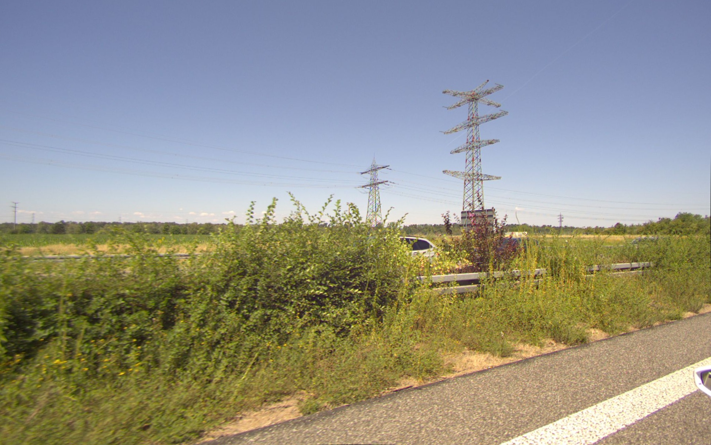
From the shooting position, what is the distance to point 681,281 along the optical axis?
8514 mm

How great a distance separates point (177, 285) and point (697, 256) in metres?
11.4

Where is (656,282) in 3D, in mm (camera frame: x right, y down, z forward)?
(6506, 1202, 7961)

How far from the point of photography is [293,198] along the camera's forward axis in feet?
14.7

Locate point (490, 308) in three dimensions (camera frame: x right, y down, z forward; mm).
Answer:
(1922, 1164, 5301)

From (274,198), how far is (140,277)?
5.15 ft

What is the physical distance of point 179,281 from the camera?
12.1 feet

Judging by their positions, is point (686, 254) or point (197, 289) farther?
point (686, 254)

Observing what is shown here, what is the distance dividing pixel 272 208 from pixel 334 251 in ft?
2.78

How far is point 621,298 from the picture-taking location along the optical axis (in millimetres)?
6734

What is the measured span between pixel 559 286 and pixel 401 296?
134 inches

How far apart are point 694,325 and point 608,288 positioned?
124cm

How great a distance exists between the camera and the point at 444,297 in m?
5.30

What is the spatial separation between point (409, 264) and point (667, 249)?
27.2 ft

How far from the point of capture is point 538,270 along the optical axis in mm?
6658

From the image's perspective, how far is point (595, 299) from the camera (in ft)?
20.8

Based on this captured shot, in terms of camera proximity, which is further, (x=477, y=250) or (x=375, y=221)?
(x=477, y=250)

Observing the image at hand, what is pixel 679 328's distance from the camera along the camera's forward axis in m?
5.43

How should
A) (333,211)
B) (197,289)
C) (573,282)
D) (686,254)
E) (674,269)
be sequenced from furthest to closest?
(686,254) → (674,269) → (573,282) → (333,211) → (197,289)

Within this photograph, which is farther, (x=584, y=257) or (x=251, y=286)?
(x=584, y=257)

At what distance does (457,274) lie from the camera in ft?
19.4

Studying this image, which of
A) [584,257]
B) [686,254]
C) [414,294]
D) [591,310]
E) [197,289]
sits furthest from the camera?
[686,254]

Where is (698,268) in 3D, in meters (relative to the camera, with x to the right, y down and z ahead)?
(8.41, 1.03, 9.02)
